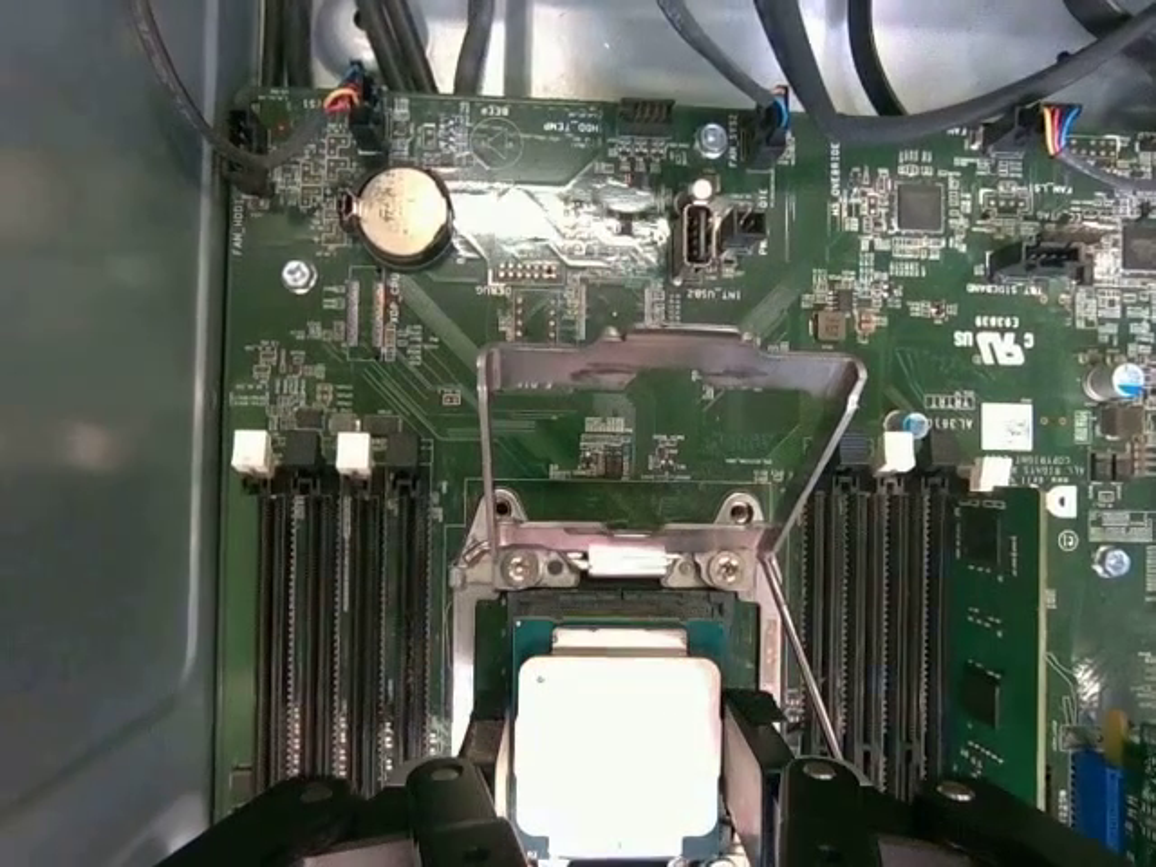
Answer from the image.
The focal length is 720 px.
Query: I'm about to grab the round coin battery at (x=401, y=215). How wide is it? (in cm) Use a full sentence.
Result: Side to side, the width of the round coin battery at (x=401, y=215) is about 2.2 centimetres.
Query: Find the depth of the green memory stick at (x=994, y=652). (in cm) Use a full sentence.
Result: Measured from the camera, the green memory stick at (x=994, y=652) is 15.1 centimetres away.
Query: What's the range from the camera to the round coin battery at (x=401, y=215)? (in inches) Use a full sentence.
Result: Looking through the camera, the round coin battery at (x=401, y=215) is about 6.3 inches away.
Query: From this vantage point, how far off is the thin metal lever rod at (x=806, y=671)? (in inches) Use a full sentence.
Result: From the viewpoint of this photo, the thin metal lever rod at (x=806, y=671) is 6.6 inches away.
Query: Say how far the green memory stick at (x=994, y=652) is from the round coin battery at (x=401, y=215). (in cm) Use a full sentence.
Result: A string stretched from the green memory stick at (x=994, y=652) to the round coin battery at (x=401, y=215) would measure 16.0 centimetres.
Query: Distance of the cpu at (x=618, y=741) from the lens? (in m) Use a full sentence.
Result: Looking through the camera, the cpu at (x=618, y=741) is about 0.150 metres away.
